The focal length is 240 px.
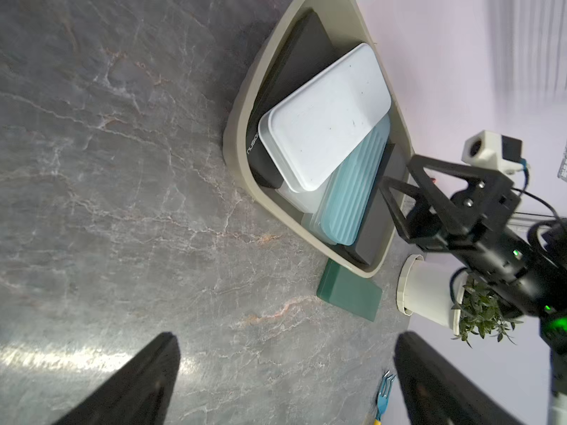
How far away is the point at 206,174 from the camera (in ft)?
0.816

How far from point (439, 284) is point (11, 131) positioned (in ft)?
2.397

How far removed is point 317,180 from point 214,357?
8.98 inches

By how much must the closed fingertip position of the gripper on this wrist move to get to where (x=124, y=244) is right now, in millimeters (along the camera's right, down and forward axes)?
(-138, -23, 111)

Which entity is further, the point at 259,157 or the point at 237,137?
the point at 259,157

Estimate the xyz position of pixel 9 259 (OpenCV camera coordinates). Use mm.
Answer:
(-187, 30, 162)

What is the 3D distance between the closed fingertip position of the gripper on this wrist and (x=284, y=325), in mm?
284

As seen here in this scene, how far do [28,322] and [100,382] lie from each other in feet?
0.251

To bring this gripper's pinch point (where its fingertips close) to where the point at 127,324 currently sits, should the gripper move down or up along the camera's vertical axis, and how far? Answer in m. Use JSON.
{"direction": "down", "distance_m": 0.045}

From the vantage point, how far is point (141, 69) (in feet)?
0.654

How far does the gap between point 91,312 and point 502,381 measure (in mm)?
879

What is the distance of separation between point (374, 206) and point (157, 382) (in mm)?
361

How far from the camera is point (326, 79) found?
26.0 centimetres

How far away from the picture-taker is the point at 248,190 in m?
0.216

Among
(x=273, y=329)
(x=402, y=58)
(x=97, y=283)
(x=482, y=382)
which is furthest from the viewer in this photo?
(x=482, y=382)

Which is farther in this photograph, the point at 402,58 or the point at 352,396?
the point at 352,396

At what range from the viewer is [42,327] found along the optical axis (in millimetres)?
178

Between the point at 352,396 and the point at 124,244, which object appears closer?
the point at 124,244

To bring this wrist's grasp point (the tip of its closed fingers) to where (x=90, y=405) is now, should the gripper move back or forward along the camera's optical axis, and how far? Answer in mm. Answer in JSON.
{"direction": "back", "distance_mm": 33}

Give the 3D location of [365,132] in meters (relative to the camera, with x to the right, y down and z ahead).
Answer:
(0.109, -0.099, 0.315)

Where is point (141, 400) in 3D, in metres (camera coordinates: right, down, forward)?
(-0.045, 0.056, 0.076)

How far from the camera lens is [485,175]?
216 millimetres

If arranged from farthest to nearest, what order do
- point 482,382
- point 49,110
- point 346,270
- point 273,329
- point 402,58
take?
point 482,382 > point 402,58 > point 346,270 > point 273,329 > point 49,110

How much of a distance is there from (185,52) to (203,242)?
173 millimetres

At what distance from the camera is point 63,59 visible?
16.7 centimetres

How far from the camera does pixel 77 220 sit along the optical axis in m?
0.184

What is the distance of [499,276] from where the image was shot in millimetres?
235
